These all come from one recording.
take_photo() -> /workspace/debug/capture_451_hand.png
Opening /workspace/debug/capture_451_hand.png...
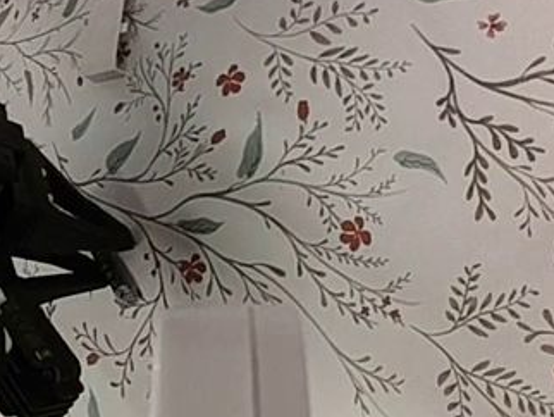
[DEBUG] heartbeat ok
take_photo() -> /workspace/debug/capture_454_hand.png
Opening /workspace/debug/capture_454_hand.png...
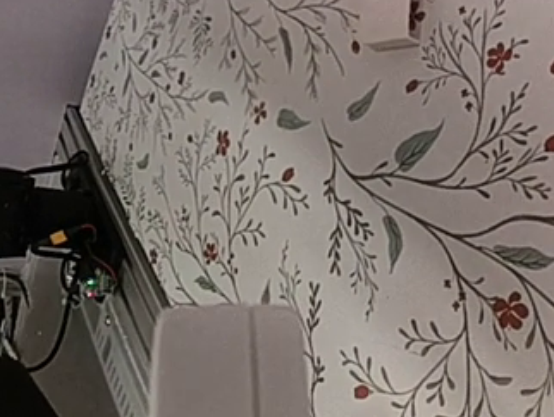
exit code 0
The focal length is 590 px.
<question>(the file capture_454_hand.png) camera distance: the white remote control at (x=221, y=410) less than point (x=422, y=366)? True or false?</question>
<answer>true</answer>
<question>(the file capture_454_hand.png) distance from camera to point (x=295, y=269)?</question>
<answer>330 mm</answer>
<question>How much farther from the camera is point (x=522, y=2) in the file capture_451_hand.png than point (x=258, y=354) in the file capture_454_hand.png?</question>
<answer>144 mm</answer>
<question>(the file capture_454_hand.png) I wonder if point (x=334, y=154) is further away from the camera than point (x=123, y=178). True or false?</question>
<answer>false</answer>
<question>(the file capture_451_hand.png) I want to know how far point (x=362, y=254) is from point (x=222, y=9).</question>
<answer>154 mm</answer>
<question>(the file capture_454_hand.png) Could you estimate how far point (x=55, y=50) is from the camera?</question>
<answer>703 mm</answer>
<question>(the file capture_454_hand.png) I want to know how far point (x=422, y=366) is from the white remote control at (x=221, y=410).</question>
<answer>204 mm</answer>
